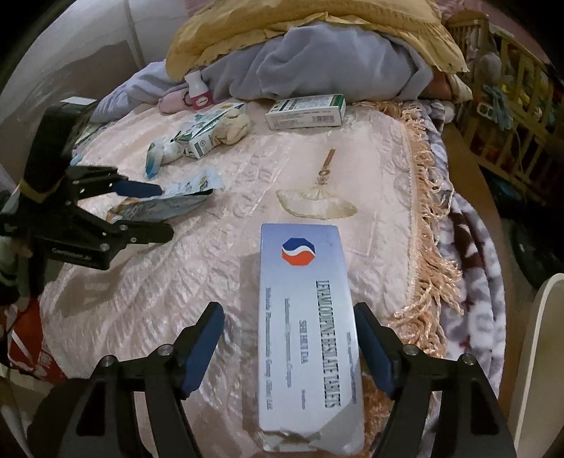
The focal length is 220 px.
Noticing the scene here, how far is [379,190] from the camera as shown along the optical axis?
16.4 cm

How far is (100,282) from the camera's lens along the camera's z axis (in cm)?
15.8

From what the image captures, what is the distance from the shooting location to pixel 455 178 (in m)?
0.175

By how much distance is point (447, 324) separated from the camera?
0.295 ft

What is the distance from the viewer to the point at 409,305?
10.5 centimetres

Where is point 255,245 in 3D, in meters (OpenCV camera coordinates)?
(-0.020, -0.003, 0.153)

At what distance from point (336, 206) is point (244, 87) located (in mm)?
339

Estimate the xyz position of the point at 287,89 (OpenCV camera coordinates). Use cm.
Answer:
(0.5, -23.1, 25.2)

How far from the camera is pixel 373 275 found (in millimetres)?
121

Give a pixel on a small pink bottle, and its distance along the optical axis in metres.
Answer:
(197, 92), 0.379 metres

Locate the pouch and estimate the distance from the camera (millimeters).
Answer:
(169, 203), 166 millimeters

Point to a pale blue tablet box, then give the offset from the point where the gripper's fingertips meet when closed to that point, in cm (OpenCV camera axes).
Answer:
(307, 317), offset (0.9, -0.7, -3.9)

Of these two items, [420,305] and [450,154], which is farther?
[450,154]

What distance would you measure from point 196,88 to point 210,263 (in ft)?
1.542

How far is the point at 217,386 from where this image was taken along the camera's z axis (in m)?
0.096

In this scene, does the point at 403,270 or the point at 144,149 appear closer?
the point at 403,270

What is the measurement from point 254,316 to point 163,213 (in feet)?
0.406

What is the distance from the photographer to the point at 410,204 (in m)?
0.151

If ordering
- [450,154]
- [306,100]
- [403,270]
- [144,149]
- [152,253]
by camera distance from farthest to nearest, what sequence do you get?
[144,149] > [306,100] > [450,154] > [152,253] > [403,270]

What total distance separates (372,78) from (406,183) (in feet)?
0.597
